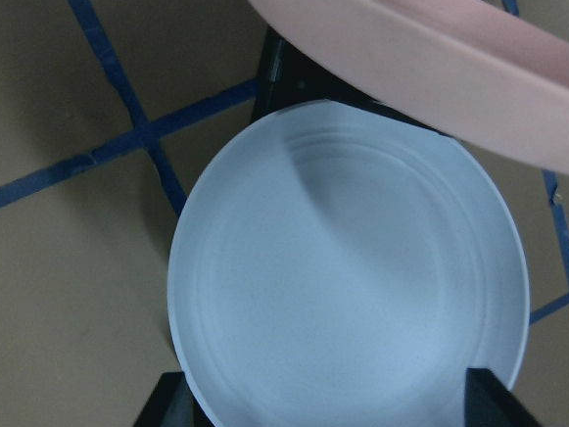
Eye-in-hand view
<question>Give the 3D distance separating the point at <249, 310> and the point at <222, 141>. Reply in plain English.</question>
<answer>A straight line from the point at <249, 310> to the point at <222, 141> would be 9.7 cm long.</answer>
<question>Give the 3D distance separating the point at <427, 45> and the point at <50, 340>. Reply in plain English.</question>
<answer>A straight line from the point at <427, 45> to the point at <50, 340> would be 25.3 cm long.</answer>
<question>Give the 3D distance separating the point at <189, 149> and the point at <59, 263>. Reply in plain English.</question>
<answer>A straight line from the point at <189, 149> to the point at <59, 263> would be 9.6 cm long.</answer>
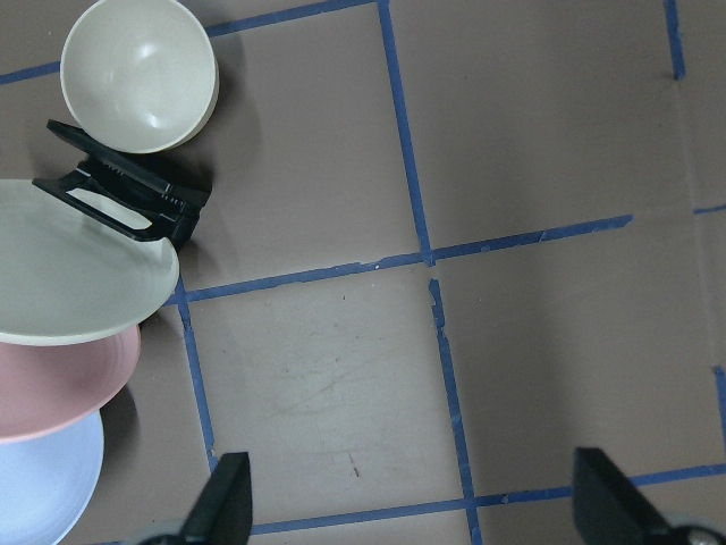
<question>Give the 3D distance separating the point at <635, 48> and the point at <66, 434>. Reply in plain English.</question>
<answer>A straight line from the point at <635, 48> to the point at <66, 434> would be 61.9 cm long.</answer>
<question>Give the 3D distance separating the point at <457, 195> and the point at <707, 354>. Reply in plain English.</question>
<answer>A straight line from the point at <457, 195> to the point at <707, 354> would be 25.8 cm long.</answer>
<question>Give the 3D distance separating the point at <656, 409> and the point at <72, 229>. Reply in plain English.</question>
<answer>A straight line from the point at <656, 409> to the point at <72, 229> would be 52.9 cm long.</answer>
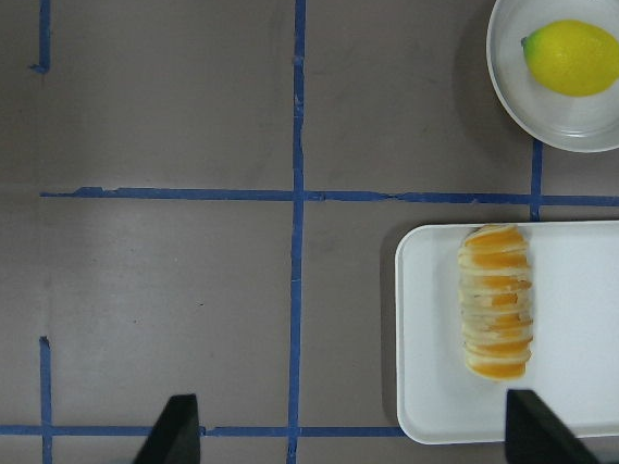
<question>Give the 3D distance separating the point at <396, 149> and the point at <99, 168>. Reply in plain English.</question>
<answer>A straight line from the point at <396, 149> to the point at <99, 168> would be 28.9 cm long.</answer>
<question>Give the 3D distance separating the point at <148, 32> and the point at <514, 186>. Reply in plain English.</question>
<answer>A straight line from the point at <148, 32> to the point at <514, 186> would be 38.7 cm long.</answer>
<question>Give the 3D distance separating the point at <316, 261> and the point at <161, 158>. Reply in plain English.</question>
<answer>A straight line from the point at <316, 261> to the point at <161, 158> would be 18.1 cm long.</answer>
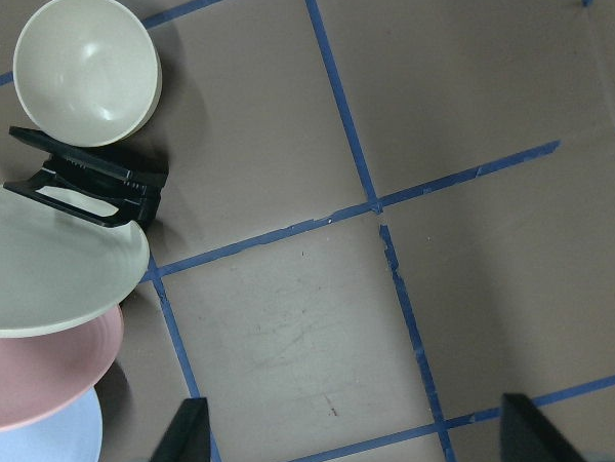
<question>Give the 3D distance separating the point at <127, 355> and the point at <173, 235>. Reply in plain English.</question>
<answer>A straight line from the point at <127, 355> to the point at <173, 235> would be 14.2 cm long.</answer>
<question>Give the 3D distance separating the point at <72, 69> and the point at <186, 123>. Reply in plain English.</question>
<answer>A straight line from the point at <72, 69> to the point at <186, 123> would be 11.9 cm long.</answer>
<question>Give the 3D distance separating the point at <292, 306> and the point at <473, 209>. Reply in plain English.</question>
<answer>A straight line from the point at <292, 306> to the point at <473, 209> would be 20.6 cm long.</answer>
